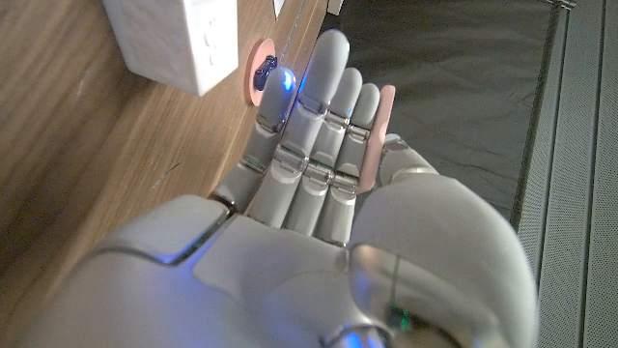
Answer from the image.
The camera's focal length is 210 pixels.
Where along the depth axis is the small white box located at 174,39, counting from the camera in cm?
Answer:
12.2cm
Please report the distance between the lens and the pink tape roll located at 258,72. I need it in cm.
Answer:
33.6cm
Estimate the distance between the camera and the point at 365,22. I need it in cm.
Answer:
78.3cm
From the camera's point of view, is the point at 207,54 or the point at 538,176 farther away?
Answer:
the point at 538,176
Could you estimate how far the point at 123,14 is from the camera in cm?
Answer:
12.0cm
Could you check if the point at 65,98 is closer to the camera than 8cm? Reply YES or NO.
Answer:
NO
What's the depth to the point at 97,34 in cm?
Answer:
12.2cm
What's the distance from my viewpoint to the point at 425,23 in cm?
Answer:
78.4cm
